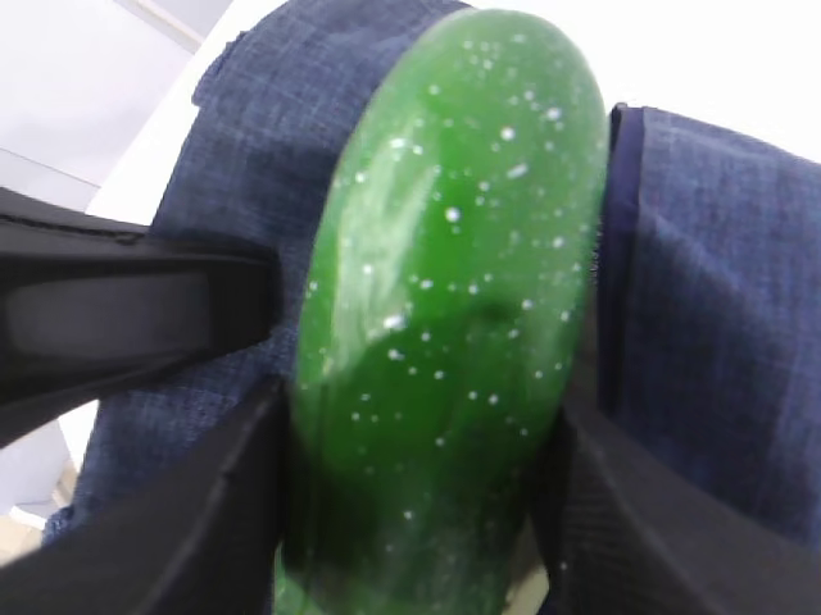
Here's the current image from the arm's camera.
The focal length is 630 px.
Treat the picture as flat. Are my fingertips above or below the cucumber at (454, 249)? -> In the picture, the fingertips are below the cucumber at (454, 249).
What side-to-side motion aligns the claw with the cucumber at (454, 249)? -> 0.6 centimeters right, more or less.
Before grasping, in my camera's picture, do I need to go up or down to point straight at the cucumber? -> Camera frame says up.
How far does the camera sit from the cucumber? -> The cucumber sits about 8.2 centimeters away.
